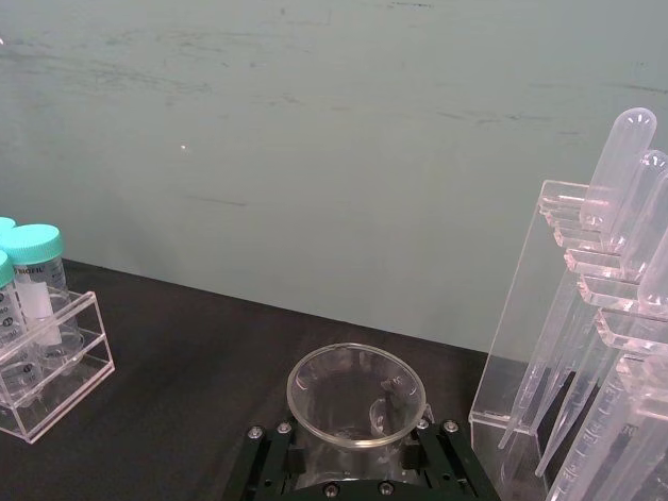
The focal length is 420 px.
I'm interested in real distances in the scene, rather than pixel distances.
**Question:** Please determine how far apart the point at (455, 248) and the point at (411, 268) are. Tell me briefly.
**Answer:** Roughly 3.0 inches in a straight line.

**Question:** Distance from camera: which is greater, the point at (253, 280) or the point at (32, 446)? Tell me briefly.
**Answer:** Probably the point at (253, 280).

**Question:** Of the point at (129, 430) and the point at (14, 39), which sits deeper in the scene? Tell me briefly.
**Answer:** The point at (14, 39), I'd say.

